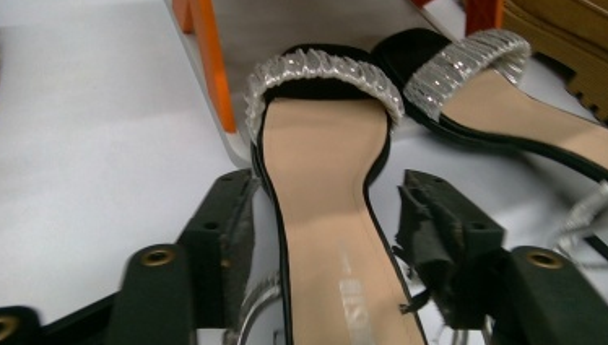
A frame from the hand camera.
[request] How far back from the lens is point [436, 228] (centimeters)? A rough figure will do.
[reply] Around 9 centimetres.
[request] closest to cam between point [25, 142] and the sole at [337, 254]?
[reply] The sole at [337, 254].
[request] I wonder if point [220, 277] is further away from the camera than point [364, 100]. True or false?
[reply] False.
